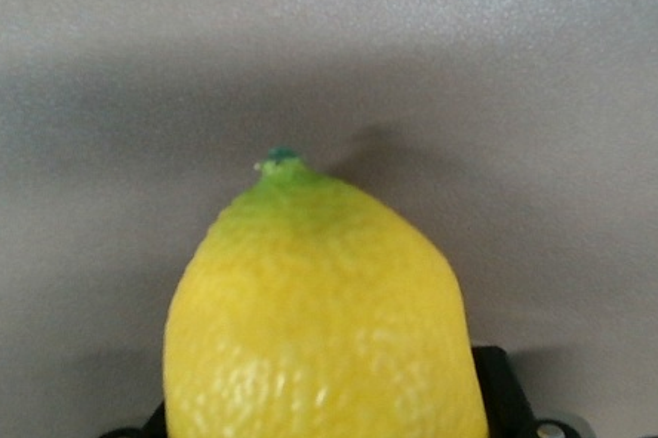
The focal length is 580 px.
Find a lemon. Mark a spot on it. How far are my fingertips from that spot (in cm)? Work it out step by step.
Where the fingertips would meet: at (352, 369), depth ≈ 16.4 cm
Lemon: at (322, 386), depth ≈ 8.9 cm
Forward = object depth - fingertip depth = 8.9 - 16.4 = -7.5 cm
Right of the fingertips ≈ 0.0 cm
Down from the fingertips ≈ -2.5 cm
Total distance = sqrt(forward^2 + right^2 + down^2) = sqrt((-7.5)^2 + 0.0^2 + (-2.5)^2) = 7.9 cm
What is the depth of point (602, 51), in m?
0.130
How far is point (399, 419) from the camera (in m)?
0.091
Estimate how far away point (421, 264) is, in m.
0.105
